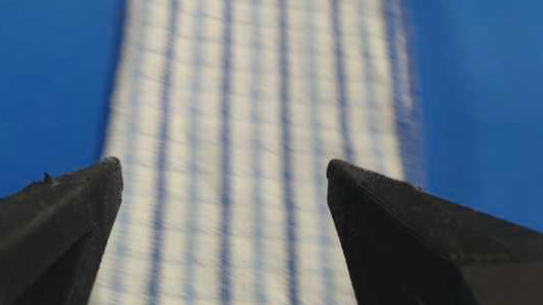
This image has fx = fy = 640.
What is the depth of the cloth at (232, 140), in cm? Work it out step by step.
Actual size ≈ 13.6 cm
Endpoints: (109, 123), (418, 167)
Apparent size = √((418 - 109)² + (167 - 123)²) = 312 px
Depth = focal length × actual size / apparent size = 640 × 13.6 / 312 = 27.9 cm
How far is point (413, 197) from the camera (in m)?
0.13
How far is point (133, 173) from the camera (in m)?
0.26
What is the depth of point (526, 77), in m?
0.31
